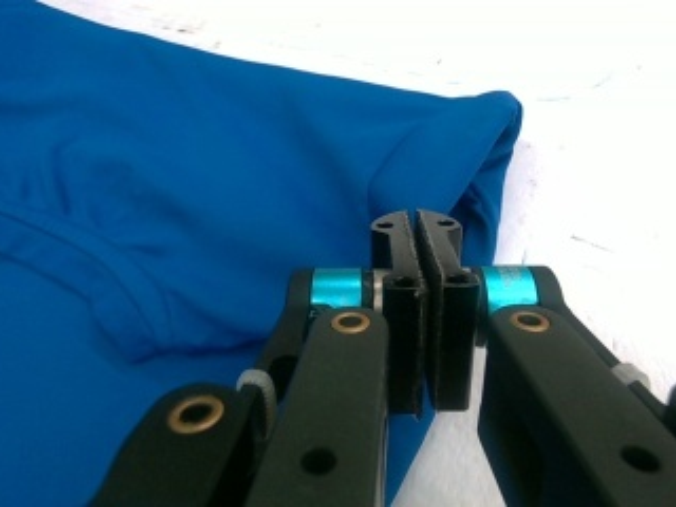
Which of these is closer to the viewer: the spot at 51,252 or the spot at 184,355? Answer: The spot at 184,355
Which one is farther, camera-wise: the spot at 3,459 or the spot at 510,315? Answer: The spot at 3,459
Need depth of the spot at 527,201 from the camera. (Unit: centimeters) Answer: 16.3 centimeters
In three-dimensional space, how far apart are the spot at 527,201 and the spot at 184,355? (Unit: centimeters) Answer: 13.0 centimeters
